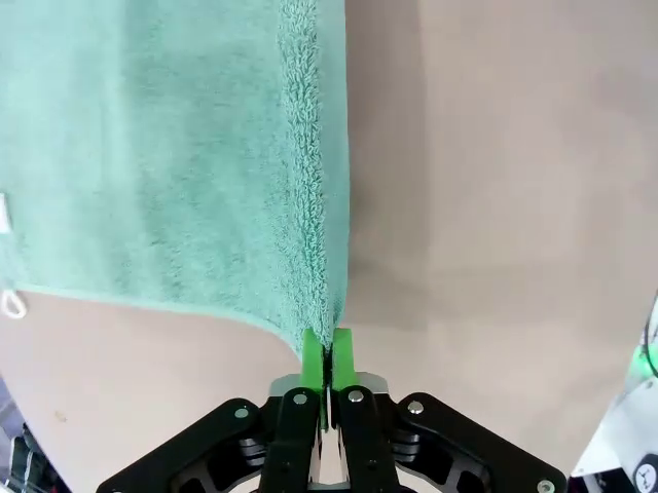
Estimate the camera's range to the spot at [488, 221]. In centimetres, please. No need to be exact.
The spot at [488, 221] appears at a camera distance of 17 cm.
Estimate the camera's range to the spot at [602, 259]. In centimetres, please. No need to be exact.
The spot at [602, 259] appears at a camera distance of 17 cm.
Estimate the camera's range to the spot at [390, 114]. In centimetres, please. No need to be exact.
The spot at [390, 114] appears at a camera distance of 16 cm.
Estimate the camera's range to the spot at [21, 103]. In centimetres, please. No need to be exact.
The spot at [21, 103] appears at a camera distance of 17 cm.
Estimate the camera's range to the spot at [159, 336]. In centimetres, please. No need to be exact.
The spot at [159, 336] appears at a camera distance of 23 cm.
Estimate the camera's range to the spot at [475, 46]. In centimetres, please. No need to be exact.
The spot at [475, 46] appears at a camera distance of 14 cm.
